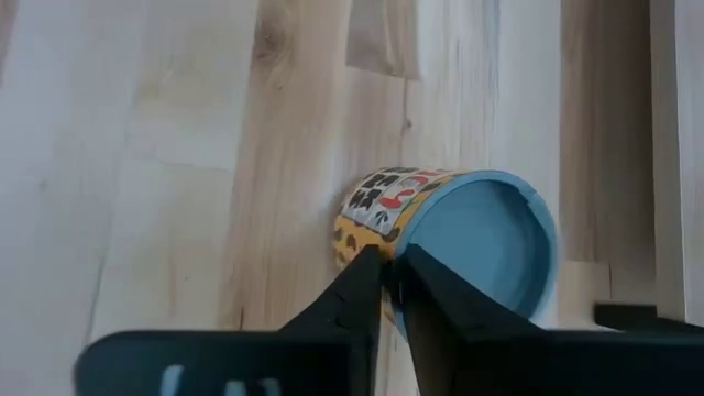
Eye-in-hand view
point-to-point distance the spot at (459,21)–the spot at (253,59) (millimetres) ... 108
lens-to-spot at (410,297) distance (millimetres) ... 92
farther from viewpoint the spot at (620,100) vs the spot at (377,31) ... spot at (620,100)
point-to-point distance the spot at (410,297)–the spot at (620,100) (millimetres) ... 205
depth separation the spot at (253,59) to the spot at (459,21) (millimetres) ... 31
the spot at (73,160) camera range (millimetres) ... 131
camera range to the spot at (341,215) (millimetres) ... 142
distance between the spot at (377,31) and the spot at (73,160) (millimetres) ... 140
